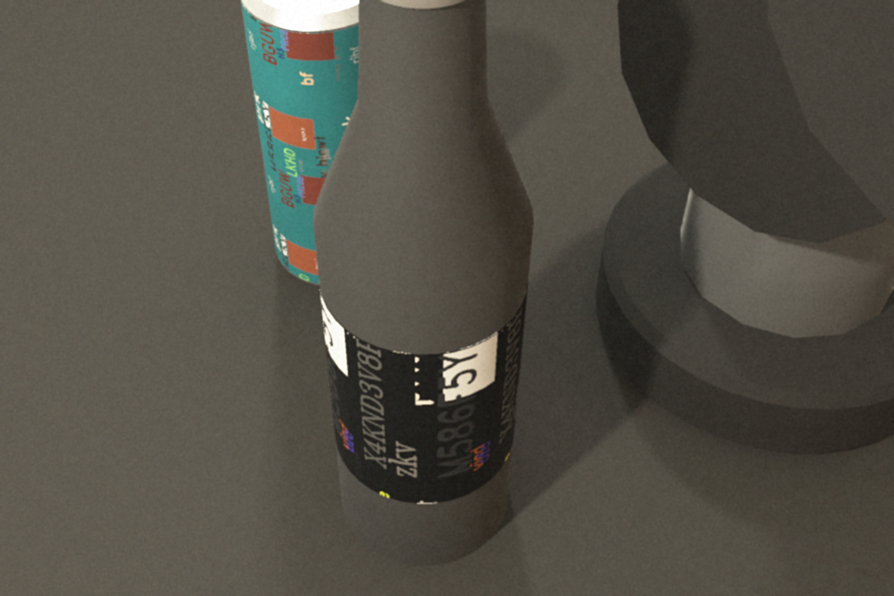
the surface at (377,17) camera range ... 25.5cm
the surface at (672,17) camera range ... 35.0cm
the surface at (774,351) camera range ... 41.8cm
the surface at (763,282) camera range ... 40.9cm
the surface at (326,415) camera range ... 44.0cm
the surface at (497,404) camera range ... 34.5cm
